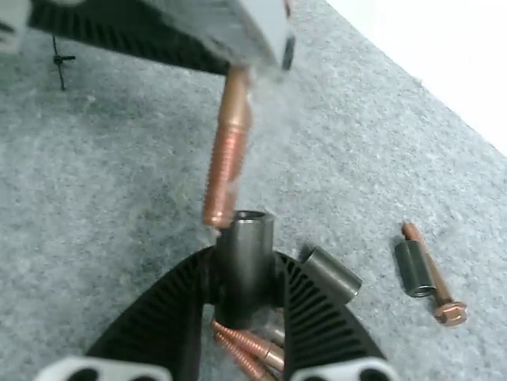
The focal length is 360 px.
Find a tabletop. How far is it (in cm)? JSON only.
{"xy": [87, 206], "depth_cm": 19.1}
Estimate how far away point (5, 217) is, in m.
0.17
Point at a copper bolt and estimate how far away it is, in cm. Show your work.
Location: (228, 150)
Endpoints: (216, 227), (243, 67)
Span in the image = √((243 - 216)² + (227 - 67)²) = 162 px
Physical span ≈ 4.4 cm
Depth = focal length × physical span / span in the image = 360 × 4.4 / 162 = 9.8 cm
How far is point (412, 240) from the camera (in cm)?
23.6
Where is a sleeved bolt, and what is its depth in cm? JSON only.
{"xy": [425, 270], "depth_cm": 22.3}
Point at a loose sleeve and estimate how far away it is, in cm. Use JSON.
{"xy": [333, 275], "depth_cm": 20.1}
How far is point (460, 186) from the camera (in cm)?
32.5
